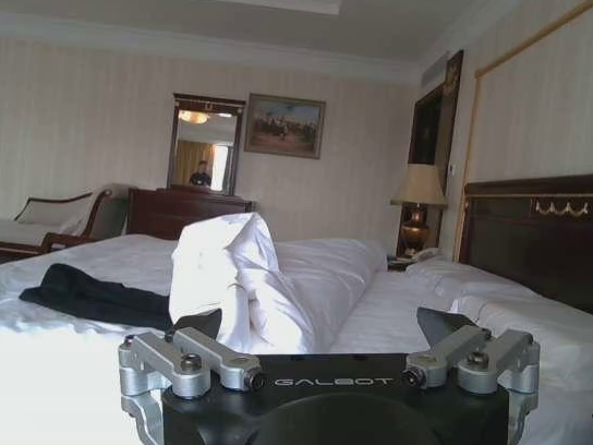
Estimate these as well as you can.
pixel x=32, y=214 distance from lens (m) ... 4.28
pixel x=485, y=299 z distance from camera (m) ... 1.56
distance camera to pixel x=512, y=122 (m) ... 2.41
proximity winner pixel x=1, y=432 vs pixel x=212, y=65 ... pixel x=1, y=432
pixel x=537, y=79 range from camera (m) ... 2.19
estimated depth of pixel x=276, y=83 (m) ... 4.38
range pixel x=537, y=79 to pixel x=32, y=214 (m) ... 4.47
